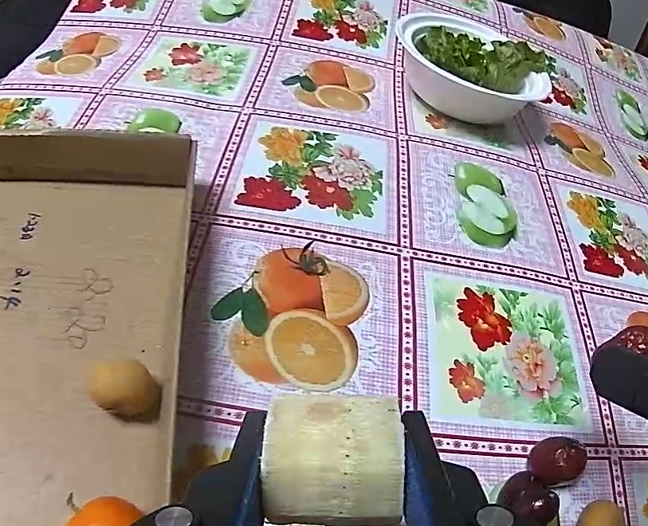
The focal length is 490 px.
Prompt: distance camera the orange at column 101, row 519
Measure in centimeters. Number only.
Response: 14.1

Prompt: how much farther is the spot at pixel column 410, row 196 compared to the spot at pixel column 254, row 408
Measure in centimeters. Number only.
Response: 11.8

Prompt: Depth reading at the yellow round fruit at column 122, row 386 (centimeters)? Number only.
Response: 19.0

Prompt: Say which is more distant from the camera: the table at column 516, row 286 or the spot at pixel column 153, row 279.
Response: table at column 516, row 286

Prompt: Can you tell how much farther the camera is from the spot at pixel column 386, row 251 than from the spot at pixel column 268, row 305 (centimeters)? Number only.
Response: 4.1

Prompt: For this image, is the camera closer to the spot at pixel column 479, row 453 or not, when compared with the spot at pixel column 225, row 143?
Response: Yes

